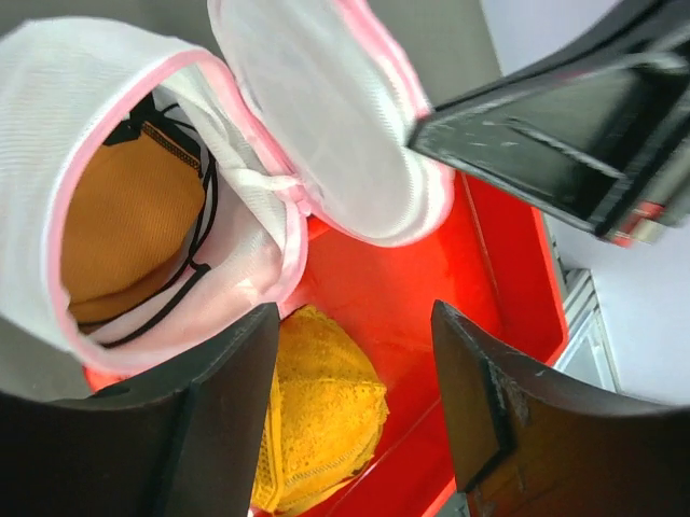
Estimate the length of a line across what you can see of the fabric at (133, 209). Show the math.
Real size ≈ 12.7 cm
Endpoints: (80, 323), (167, 137)
Size in pixels = √((167 - 80)² + (323 - 137)²) = 205 px
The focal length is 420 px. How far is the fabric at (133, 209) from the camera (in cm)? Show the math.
Depth = focal length × real size / size in pixels = 420 × 12.7 / 205 = 26.0 cm
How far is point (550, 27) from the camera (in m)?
0.532
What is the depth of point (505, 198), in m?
0.476
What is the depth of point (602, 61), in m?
0.146
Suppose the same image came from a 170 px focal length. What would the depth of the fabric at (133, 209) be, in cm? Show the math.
Depth = focal length × real size / size in pixels = 170 × 12.7 / 205 = 10.5 cm
